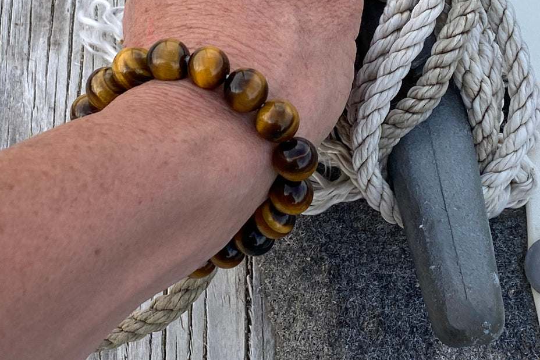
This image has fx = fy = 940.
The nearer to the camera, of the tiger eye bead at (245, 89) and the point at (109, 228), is the point at (109, 228).
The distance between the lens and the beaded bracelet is 11 in.
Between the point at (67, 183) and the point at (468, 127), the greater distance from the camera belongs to the point at (468, 127).
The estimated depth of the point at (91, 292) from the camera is 9 in.
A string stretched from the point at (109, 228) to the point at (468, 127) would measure 6 in.
